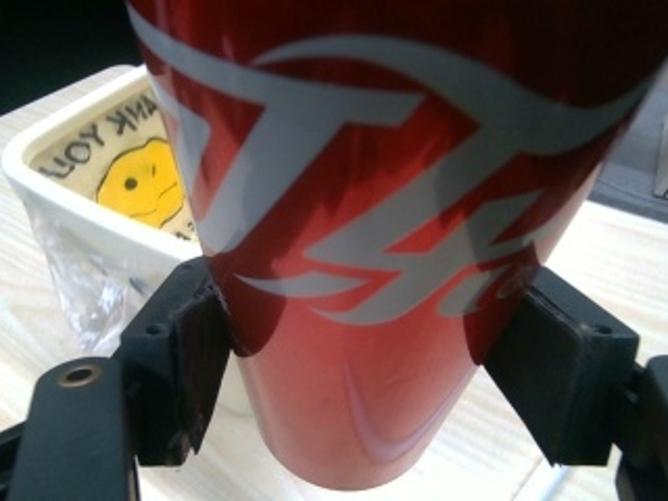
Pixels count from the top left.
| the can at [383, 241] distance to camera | 5 centimetres. |
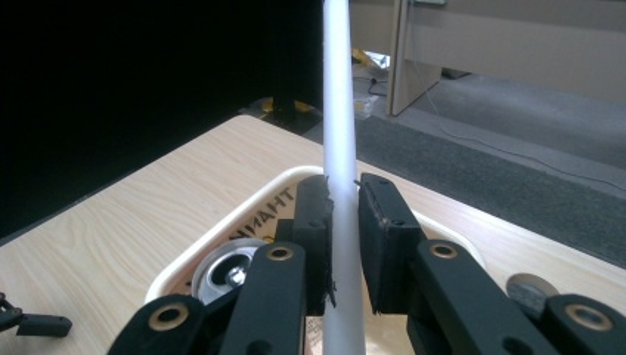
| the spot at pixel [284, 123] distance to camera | 169 centimetres. |
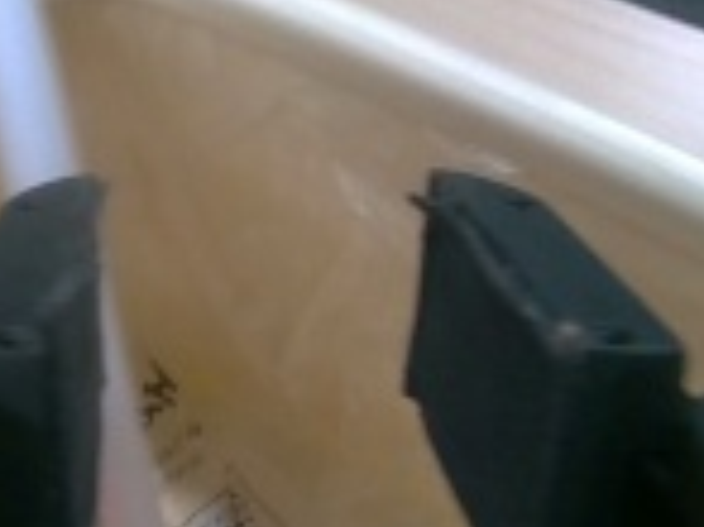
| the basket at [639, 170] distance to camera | 14 centimetres. |
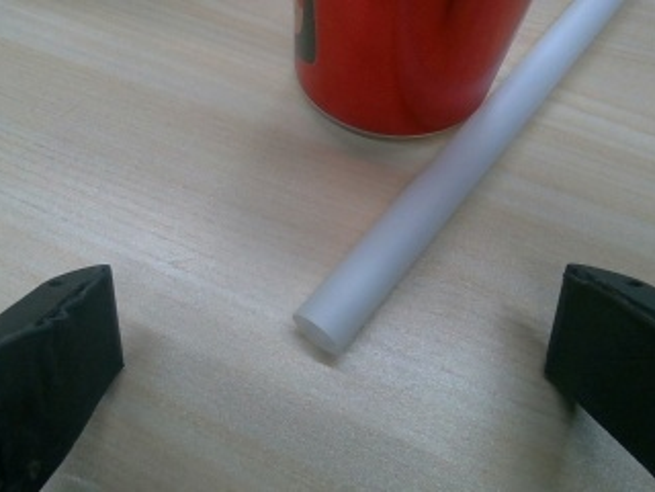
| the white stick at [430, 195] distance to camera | 11 centimetres. |
